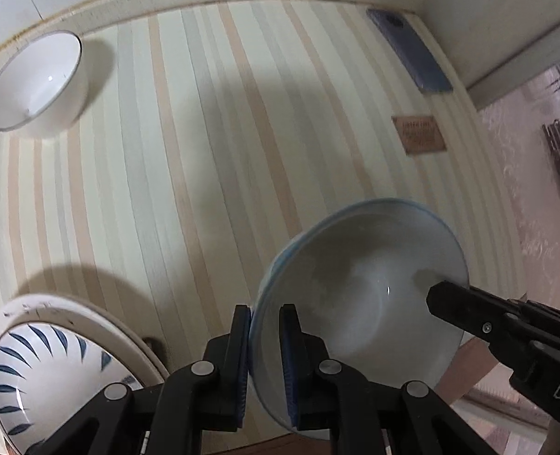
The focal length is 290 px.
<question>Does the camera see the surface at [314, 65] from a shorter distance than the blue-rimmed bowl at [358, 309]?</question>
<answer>no</answer>
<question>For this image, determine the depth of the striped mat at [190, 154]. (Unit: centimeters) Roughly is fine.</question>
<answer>roughly 24cm</answer>
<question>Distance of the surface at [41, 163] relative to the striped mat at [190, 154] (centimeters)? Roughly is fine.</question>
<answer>roughly 16cm</answer>
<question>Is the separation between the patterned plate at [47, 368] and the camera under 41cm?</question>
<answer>yes</answer>
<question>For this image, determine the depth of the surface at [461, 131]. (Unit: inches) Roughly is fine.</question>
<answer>roughly 13in</answer>
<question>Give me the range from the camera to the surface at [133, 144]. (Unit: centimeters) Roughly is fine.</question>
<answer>roughly 23cm</answer>
